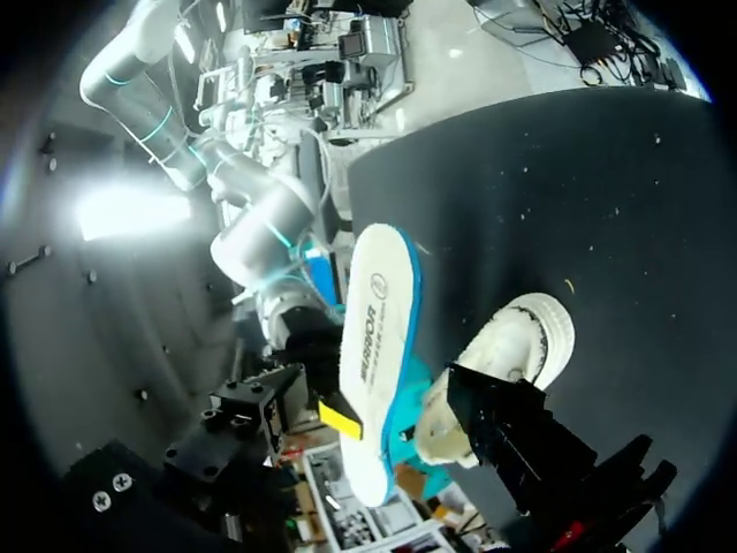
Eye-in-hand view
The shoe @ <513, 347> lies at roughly 20.7 centimeters from the camera.
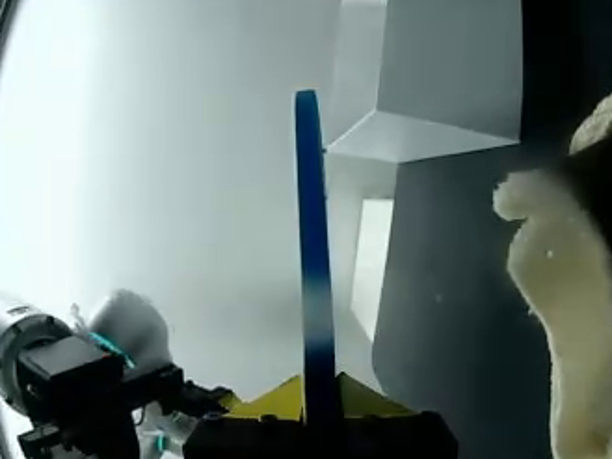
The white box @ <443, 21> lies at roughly 29.6 centimeters from the camera.
